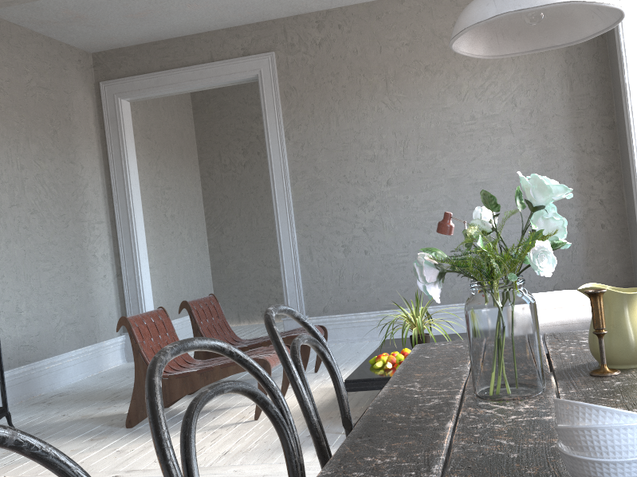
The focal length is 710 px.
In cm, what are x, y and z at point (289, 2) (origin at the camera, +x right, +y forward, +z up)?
(-27, 667, 222)

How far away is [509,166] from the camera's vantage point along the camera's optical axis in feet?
21.4

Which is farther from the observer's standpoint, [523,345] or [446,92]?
[446,92]

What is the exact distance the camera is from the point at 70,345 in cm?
677

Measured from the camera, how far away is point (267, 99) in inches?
280

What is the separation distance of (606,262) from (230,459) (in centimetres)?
420

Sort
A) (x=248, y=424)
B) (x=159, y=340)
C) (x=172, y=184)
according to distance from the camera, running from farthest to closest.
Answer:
1. (x=172, y=184)
2. (x=159, y=340)
3. (x=248, y=424)

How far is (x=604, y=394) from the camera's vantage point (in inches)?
48.1

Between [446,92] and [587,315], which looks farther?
[446,92]

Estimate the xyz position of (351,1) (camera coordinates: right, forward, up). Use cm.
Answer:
(32, 681, 229)

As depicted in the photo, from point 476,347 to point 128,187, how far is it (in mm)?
6740

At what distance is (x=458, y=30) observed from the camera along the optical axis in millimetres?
1479

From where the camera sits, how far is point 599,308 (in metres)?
1.36

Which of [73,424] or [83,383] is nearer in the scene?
[73,424]

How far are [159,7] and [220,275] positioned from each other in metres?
4.29

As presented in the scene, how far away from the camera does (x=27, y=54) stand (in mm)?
6651

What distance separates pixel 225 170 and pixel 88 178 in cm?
269

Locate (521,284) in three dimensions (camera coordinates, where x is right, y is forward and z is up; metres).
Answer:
(0.37, 1.27, -0.08)

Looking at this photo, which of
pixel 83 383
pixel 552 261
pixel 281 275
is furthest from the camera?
pixel 281 275

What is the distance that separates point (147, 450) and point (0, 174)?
324 cm

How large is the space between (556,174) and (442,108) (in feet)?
4.07

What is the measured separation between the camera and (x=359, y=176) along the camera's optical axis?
692cm

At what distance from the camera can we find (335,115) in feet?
22.9
